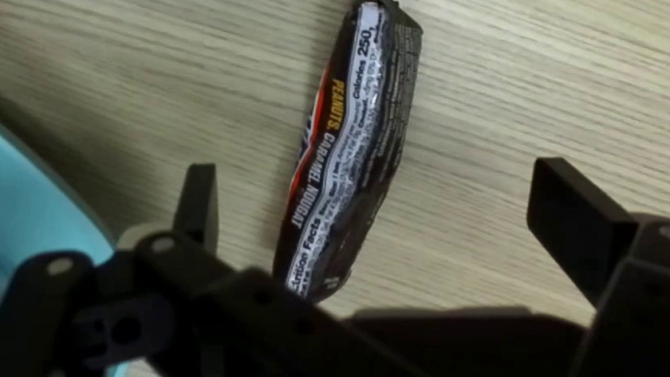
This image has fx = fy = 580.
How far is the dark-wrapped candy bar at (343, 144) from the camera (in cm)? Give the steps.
Real size ≈ 3.7 cm
Opposite edges: (305, 132), (400, 162)
Size in the image = √((400 - 305)² + (162 - 132)²) = 100 px
Distance = focal length × real size / size in the image = 580 × 3.7 / 100 = 21.5 cm
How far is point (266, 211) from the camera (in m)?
0.23
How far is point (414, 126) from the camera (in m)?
0.23
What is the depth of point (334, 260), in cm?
21.9
